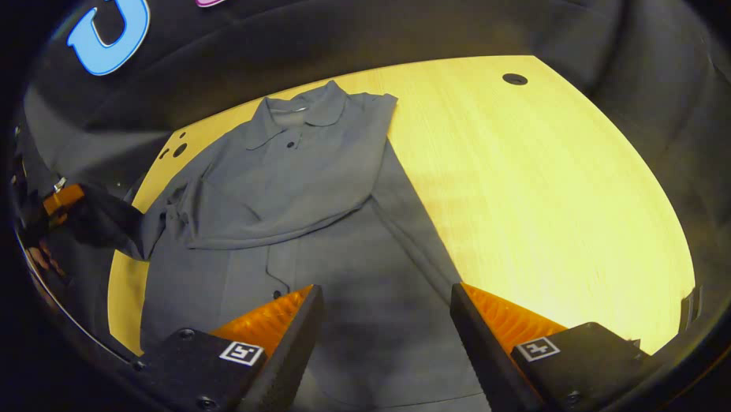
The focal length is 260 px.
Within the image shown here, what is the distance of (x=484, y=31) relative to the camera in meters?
0.37

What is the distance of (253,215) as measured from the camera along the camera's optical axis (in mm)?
324

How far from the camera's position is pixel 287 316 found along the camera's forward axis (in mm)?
113

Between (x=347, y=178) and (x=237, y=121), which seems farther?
(x=237, y=121)

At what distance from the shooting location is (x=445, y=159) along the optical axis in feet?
1.05

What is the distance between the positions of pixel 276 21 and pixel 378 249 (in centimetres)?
47.6

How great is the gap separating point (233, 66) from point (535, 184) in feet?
2.04

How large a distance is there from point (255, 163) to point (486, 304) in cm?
41.5

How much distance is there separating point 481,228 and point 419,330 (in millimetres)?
139

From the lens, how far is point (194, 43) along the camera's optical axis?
322 millimetres

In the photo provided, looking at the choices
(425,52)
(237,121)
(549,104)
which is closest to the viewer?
(549,104)

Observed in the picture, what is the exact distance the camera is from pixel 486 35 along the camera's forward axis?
0.39 meters

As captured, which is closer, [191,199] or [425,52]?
[191,199]

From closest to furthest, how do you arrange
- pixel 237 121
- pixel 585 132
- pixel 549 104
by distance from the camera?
pixel 585 132, pixel 549 104, pixel 237 121

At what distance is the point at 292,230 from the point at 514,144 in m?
0.32

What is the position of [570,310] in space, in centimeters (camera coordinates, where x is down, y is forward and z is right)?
(13.0, 17.4, 20.4)

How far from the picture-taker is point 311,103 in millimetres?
465

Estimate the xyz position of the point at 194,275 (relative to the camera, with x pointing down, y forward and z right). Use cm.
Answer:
(12.4, 30.2, -25.5)

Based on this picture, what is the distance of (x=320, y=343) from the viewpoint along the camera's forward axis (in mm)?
225

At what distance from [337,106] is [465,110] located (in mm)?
232

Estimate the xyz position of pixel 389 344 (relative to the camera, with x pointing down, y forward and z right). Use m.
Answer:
(0.154, 0.212, 0.020)

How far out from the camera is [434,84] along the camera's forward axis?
0.43 m

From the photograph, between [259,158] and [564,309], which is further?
[259,158]
